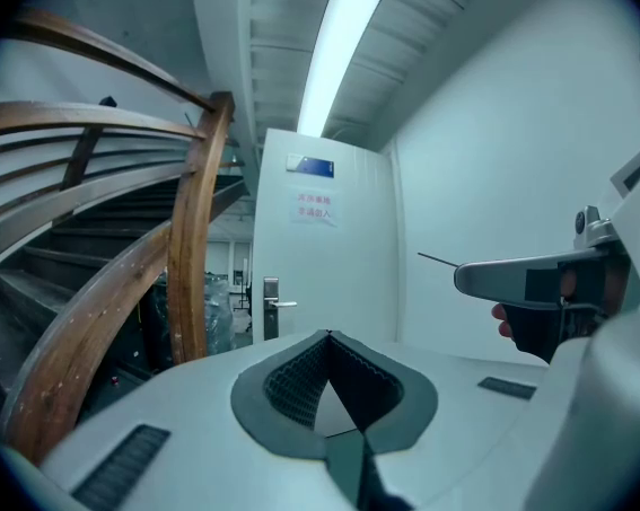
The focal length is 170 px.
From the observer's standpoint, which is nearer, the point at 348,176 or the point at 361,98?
the point at 348,176

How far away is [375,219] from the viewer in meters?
0.996

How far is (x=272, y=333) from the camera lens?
791mm

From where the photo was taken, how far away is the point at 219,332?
1.295 meters

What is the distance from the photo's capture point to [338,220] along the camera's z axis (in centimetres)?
92.5

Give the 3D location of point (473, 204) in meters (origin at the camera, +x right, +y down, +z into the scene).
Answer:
(0.664, -0.216, 0.566)

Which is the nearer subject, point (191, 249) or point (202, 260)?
point (191, 249)

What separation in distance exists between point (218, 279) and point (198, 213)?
2.706ft

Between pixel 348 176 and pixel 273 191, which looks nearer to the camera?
pixel 273 191

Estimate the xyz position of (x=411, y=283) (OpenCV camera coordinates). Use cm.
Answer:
(53.1, 16.8, 91.6)

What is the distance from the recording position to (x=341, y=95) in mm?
1038

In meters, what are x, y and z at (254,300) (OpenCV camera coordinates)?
(-0.314, 0.218, 0.783)

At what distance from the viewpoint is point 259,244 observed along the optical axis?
0.802m

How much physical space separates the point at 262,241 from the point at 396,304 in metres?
0.878

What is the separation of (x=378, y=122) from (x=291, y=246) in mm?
1322

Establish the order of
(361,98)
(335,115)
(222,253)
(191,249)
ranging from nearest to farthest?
(191,249)
(361,98)
(335,115)
(222,253)

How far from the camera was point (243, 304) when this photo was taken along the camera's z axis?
413.2 centimetres

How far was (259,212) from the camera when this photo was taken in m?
0.808

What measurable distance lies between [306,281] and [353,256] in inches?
11.76

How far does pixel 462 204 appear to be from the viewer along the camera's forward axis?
2.026ft

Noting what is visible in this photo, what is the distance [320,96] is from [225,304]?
175.8 centimetres

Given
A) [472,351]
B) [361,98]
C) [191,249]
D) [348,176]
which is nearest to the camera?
[472,351]
